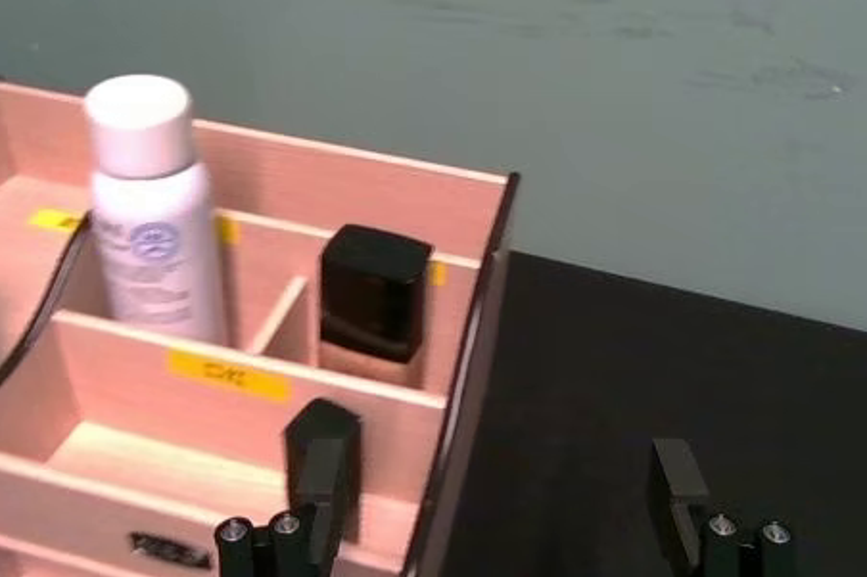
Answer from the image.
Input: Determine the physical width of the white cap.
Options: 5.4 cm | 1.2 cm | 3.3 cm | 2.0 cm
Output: 3.3 cm
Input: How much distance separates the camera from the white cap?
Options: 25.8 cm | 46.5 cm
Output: 25.8 cm
